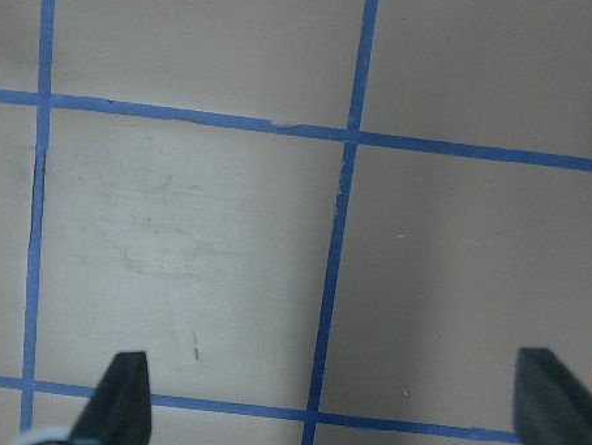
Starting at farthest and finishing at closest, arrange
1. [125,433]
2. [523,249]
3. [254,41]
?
1. [523,249]
2. [254,41]
3. [125,433]

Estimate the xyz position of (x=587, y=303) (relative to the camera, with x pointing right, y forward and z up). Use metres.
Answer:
(0.239, 0.504, -0.066)

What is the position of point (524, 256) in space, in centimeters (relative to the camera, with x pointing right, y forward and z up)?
(18.5, 49.6, -2.7)

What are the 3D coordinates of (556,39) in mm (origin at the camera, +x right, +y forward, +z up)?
(197, 463, 139)

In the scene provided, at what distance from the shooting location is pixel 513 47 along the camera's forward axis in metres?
0.464

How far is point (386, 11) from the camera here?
457mm

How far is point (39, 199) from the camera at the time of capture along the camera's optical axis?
0.479 metres

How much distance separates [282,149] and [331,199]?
5.5 centimetres

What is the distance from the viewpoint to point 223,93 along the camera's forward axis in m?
0.466

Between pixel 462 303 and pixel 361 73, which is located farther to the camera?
pixel 462 303

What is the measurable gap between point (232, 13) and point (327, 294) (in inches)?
9.11

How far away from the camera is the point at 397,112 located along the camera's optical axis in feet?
1.547

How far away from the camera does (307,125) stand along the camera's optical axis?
18.60 inches

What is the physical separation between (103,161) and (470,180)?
0.945 ft

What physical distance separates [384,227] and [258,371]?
15.9 centimetres

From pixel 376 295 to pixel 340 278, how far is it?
3.2 centimetres

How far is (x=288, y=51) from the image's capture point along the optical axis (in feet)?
1.513

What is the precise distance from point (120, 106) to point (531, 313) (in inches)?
14.54

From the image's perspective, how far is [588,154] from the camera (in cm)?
48.1

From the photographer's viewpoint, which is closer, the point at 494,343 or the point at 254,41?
the point at 254,41

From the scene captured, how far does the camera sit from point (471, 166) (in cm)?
48.1

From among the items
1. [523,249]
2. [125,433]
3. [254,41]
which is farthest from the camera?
[523,249]
